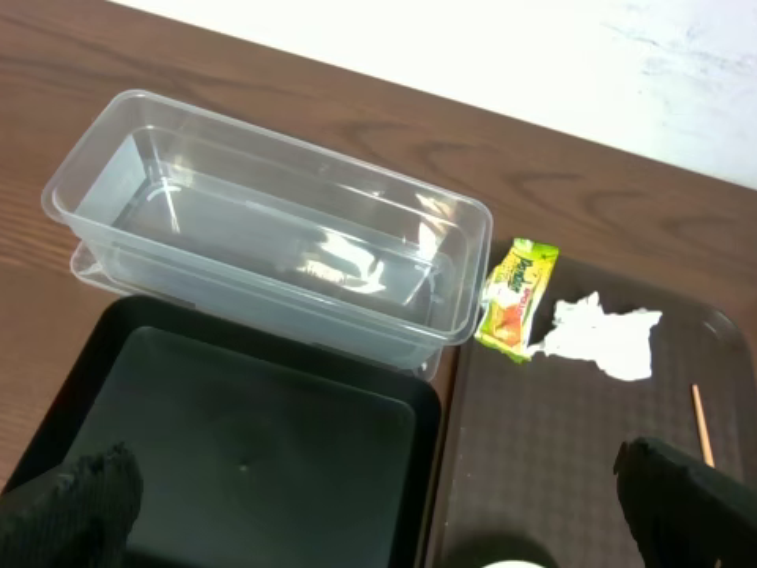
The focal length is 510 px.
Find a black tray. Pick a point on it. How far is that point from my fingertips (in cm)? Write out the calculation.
Where the fingertips would meet: at (370, 466), depth ≈ 9.5 cm
Black tray: at (279, 433), depth ≈ 40.2 cm
Forward = object depth − fingertip depth = 40.2 − 9.5 = 30.7 cm
Right of the fingertips ≈ -7.4 cm
Down from the fingertips ≈ 8.3 cm
Straight-line distance = √(forward² + right² + down²) = √(30.7² + (-7.4)² + 8.3²) = 32.7 cm
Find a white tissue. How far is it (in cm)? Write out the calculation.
Pixel: (595, 336)
Edges: (554, 319), (649, 348)
Apparent size = √((649 − 554)² + (348 − 319)²) = 99 px
True size ≈ 9.2 cm
Depth = focal length × true size / apparent size = 510 × 9.2 / 99 = 47.4 cm
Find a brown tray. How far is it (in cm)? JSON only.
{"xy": [546, 417], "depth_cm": 45.4}
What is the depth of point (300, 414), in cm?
41.3
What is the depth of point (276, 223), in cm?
49.2
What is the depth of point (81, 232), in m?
0.365
